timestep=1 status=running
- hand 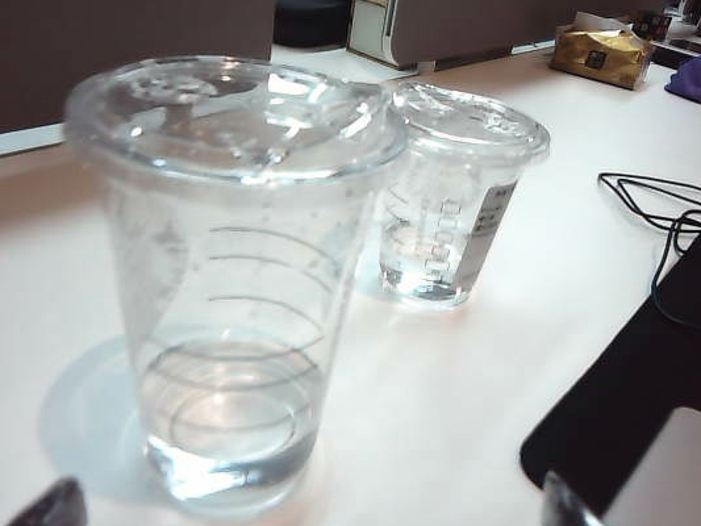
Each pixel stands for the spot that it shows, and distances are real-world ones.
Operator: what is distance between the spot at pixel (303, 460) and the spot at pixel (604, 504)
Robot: 126 mm
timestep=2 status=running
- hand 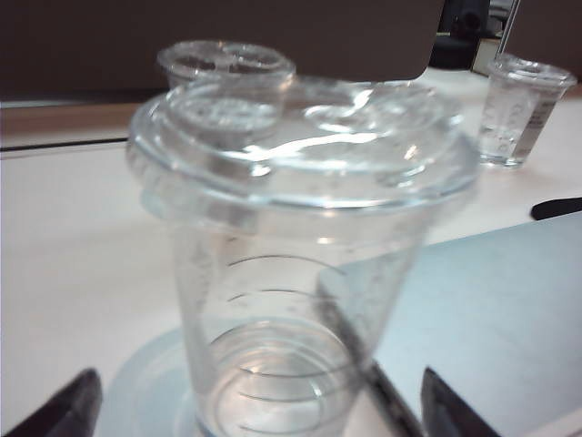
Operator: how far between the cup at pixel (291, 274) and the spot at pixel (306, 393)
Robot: 98 mm
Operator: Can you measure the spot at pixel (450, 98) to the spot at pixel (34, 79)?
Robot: 671 mm
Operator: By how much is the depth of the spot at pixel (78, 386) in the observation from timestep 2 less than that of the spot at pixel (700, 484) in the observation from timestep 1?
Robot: 151 mm
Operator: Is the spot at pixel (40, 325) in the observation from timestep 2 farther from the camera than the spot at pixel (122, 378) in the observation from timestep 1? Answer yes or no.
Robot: no
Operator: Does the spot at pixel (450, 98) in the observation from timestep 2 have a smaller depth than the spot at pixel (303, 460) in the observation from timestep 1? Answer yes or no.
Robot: no
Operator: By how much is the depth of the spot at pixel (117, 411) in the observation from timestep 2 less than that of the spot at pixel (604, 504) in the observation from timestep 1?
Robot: 50 mm
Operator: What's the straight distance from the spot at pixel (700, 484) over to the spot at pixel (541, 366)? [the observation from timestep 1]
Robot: 102 mm
